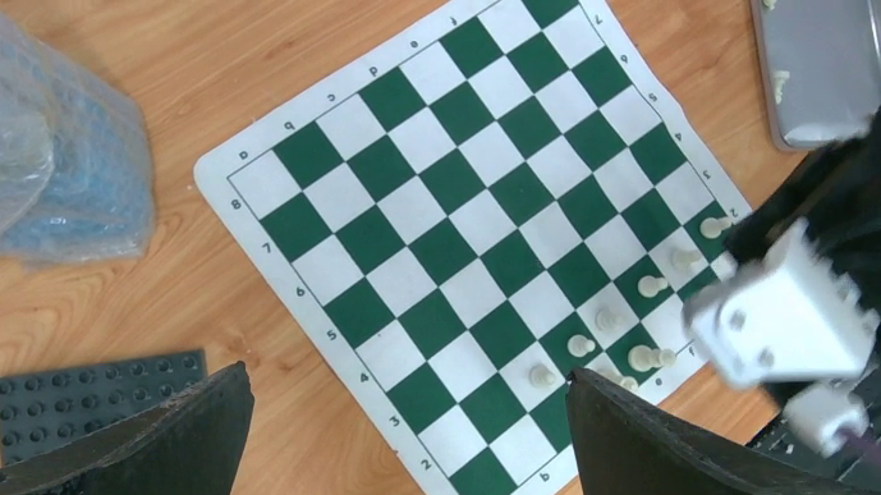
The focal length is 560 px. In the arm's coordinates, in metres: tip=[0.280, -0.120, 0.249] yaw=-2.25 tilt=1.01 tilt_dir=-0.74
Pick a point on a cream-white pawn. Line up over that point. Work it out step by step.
Cream-white pawn: at (578, 345)
Spot straight below the gripper: (375, 377)
Offset right in the picture ≈ 0.148 m
Offset up in the picture ≈ 0.023 m
Picture right, in the arm's axes = (cos(yaw), sin(yaw)) = (cos(-2.25), sin(-2.25)) = (-0.628, -0.778)
Picture up, in the arm's axes = (-sin(yaw), cos(yaw)) = (0.778, -0.628)
Move = offset right × picture right + offset up × picture up = 0.148 × (-0.628, -0.778) + 0.023 × (0.778, -0.628) = (-0.075, -0.130) m
New position = tip + move = (0.280, -0.120) + (-0.075, -0.130) = (0.205, -0.250) m
Length of the move = √((-0.075)² + (-0.130)²) = 0.150 m
Lined up already (within 0.02 m)? 0.150 ≥ 0.02, so no
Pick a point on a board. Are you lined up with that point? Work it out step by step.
Board: at (454, 201)
Spot straight below the gripper: (375, 377)
Offset right in the picture ≈ 0.055 m
Offset up in the picture ≈ 0.127 m
Picture right, in the arm's axes = (cos(yaw), sin(yaw)) = (cos(-2.25), sin(-2.25)) = (-0.628, -0.778)
Picture up, in the arm's axes = (-sin(yaw), cos(yaw)) = (0.778, -0.628)
Move = offset right × picture right + offset up × picture up = 0.055 × (-0.628, -0.778) + 0.127 × (0.778, -0.628) = (0.064, -0.123) m
New position = tip + move = (0.280, -0.120) + (0.064, -0.123) = (0.344, -0.243) m
Length of the move = √(0.064² + (-0.123)²) = 0.139 m
Lined up (within 0.02 m)? 0.139 ≥ 0.02, so no
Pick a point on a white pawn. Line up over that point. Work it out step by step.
White pawn: at (714, 224)
Spot straight below the gripper: (375, 377)
Offset right in the picture ≈ 0.260 m
Offset up in the picture ≈ 0.119 m
Picture right, in the arm's axes = (cos(yaw), sin(yaw)) = (cos(-2.25), sin(-2.25)) = (-0.628, -0.778)
Picture up, in the arm's axes = (-sin(yaw), cos(yaw)) = (0.778, -0.628)
Move = offset right × picture right + offset up × picture up = 0.260 × (-0.628, -0.778) + 0.119 × (0.778, -0.628) = (-0.071, -0.277) m
New position = tip + move = (0.280, -0.120) + (-0.071, -0.277) = (0.209, -0.397) m
Length of the move = √((-0.071)² + (-0.277)²) = 0.286 m
Lined up already (within 0.02 m)? 0.286 ≥ 0.02, so no
